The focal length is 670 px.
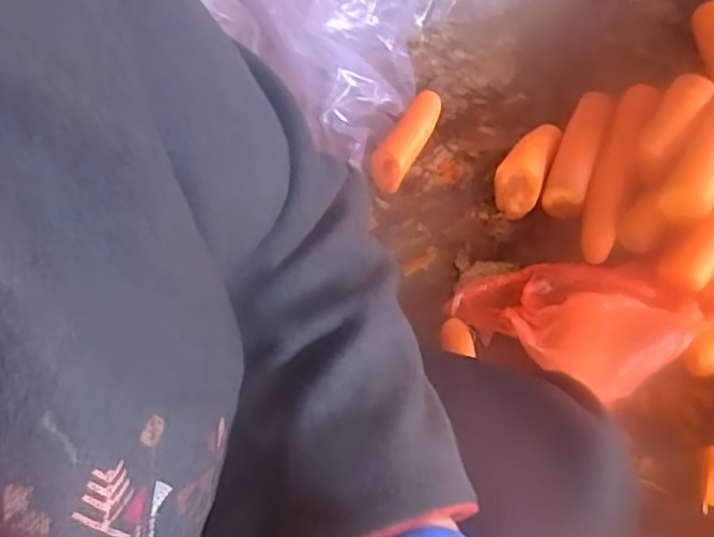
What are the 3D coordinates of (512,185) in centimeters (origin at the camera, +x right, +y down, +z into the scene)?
(14.6, -7.4, 62.7)

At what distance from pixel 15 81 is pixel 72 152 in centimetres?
2.1

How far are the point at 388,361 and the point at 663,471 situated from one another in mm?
305

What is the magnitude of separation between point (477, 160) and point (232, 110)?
442mm

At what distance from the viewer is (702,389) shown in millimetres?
507

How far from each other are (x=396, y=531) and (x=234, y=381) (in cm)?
9.0

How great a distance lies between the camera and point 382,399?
11.75 inches

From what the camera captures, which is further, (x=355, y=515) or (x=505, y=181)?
(x=505, y=181)

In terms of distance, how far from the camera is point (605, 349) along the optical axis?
1.567 ft

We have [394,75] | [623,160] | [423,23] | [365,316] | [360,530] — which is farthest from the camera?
[423,23]

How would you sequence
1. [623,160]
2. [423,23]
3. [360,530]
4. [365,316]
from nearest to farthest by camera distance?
[360,530], [365,316], [623,160], [423,23]

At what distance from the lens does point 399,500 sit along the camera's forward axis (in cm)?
26.8

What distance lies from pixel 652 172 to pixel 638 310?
0.523ft

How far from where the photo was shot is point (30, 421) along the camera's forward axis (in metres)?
0.199

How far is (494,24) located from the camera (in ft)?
2.574

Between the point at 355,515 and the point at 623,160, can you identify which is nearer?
the point at 355,515

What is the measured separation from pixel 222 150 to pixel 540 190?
16.52 inches

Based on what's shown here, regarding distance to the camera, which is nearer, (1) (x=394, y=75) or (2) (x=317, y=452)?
(2) (x=317, y=452)

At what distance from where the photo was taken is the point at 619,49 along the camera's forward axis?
28.32 inches

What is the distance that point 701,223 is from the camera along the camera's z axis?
21.53 inches

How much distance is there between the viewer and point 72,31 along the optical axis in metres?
0.185

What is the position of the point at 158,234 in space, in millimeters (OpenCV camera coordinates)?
(-62, -10, 222)

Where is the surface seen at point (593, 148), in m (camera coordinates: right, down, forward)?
(0.220, -0.108, 0.618)
